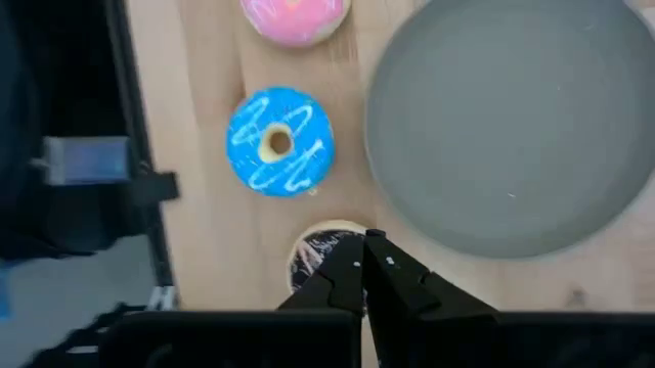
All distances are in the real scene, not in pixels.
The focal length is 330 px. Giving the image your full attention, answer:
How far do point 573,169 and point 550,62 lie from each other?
0.077 metres

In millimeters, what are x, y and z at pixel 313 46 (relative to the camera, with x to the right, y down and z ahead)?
(-12, -107, 255)

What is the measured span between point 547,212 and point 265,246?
216 mm

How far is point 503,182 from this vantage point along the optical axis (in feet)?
0.801

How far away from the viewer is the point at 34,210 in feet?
1.713

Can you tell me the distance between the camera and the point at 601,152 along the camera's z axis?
225 millimetres

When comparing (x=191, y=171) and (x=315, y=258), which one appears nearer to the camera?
(x=315, y=258)

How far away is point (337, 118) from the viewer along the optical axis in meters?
0.260

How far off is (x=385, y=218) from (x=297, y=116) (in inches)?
4.12

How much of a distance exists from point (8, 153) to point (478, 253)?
597 millimetres

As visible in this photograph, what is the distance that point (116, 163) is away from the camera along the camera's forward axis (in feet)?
1.690

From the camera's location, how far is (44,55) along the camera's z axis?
45.2cm

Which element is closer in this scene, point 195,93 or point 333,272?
point 333,272

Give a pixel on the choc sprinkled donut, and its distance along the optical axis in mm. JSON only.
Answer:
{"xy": [314, 255], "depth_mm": 254}

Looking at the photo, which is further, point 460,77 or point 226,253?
point 226,253

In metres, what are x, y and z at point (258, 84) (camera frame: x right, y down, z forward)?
(-0.056, -0.081, 0.265)

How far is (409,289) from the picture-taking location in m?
0.066

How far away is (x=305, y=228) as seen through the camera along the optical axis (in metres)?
0.274
